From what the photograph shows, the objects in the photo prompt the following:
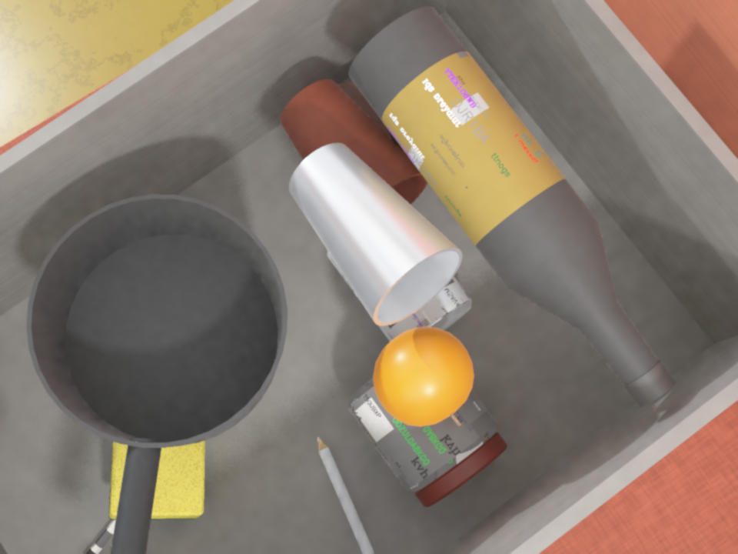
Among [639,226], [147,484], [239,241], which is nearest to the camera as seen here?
[147,484]

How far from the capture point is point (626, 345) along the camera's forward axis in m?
0.603

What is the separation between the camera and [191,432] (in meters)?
0.688

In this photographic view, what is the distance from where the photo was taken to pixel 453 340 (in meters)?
0.647

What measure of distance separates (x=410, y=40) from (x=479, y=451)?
303 millimetres

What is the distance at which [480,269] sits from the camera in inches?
31.54

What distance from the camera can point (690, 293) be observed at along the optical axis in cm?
76.3

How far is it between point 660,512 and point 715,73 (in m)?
0.355

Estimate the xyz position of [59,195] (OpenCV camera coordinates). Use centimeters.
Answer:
(-22.7, -5.9, 67.5)

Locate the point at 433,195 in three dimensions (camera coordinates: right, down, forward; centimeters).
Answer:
(5.7, -7.2, 81.4)

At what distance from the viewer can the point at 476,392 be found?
78.1cm

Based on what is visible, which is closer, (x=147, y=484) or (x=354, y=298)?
(x=147, y=484)

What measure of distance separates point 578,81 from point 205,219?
0.979 feet

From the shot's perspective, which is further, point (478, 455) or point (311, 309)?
point (311, 309)

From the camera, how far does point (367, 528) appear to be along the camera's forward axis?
0.760 m

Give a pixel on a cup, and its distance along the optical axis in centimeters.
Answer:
(373, 234), 59.2 centimeters

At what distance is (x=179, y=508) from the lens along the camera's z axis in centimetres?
71.6

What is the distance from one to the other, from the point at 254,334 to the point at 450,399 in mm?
167
